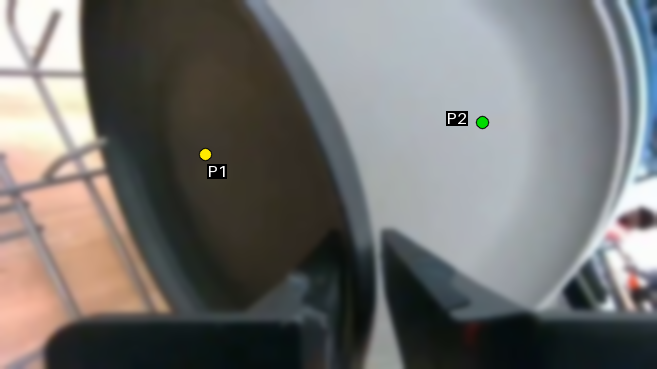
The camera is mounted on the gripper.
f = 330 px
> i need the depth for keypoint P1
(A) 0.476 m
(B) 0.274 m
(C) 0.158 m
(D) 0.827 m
C
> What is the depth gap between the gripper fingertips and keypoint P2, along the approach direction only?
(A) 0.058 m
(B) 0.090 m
A
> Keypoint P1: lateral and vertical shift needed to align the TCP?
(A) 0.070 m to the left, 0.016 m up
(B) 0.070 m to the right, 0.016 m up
A
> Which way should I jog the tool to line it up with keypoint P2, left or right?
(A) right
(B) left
A
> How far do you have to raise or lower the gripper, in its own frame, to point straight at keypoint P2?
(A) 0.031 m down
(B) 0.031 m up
B
